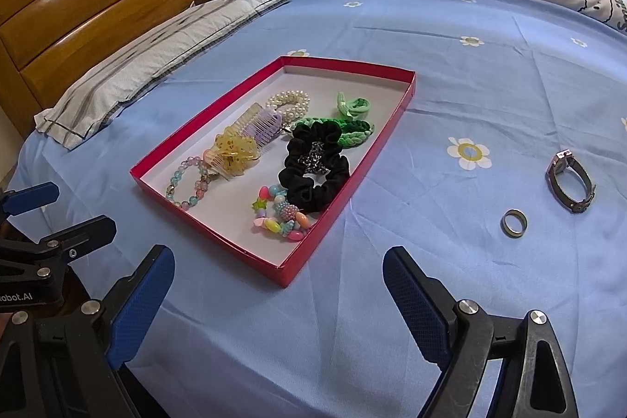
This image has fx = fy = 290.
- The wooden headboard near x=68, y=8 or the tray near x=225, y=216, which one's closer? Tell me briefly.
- The tray is closest.
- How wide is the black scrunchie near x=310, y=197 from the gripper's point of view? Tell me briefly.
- About 57 millimeters.
